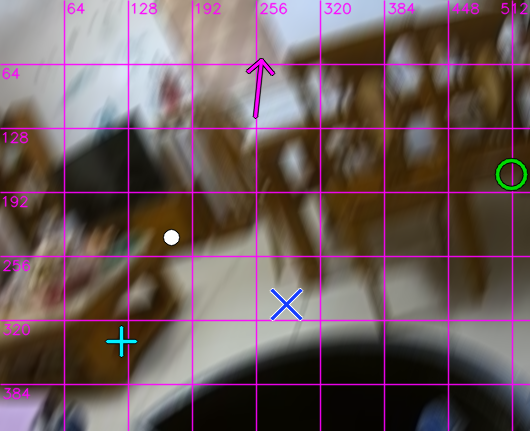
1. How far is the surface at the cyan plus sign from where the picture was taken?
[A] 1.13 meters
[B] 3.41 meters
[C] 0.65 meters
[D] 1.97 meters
[D]
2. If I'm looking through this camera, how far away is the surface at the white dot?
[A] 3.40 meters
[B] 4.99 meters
[A]
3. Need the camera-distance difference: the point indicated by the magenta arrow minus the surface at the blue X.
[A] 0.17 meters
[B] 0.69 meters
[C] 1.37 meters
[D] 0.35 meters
[C]
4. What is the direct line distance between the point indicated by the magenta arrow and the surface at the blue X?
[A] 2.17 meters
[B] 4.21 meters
[A]
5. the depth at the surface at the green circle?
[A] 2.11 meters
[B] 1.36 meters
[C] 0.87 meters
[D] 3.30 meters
[B]
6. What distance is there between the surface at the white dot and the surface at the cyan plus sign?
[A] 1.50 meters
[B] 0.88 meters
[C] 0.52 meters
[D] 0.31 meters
[A]
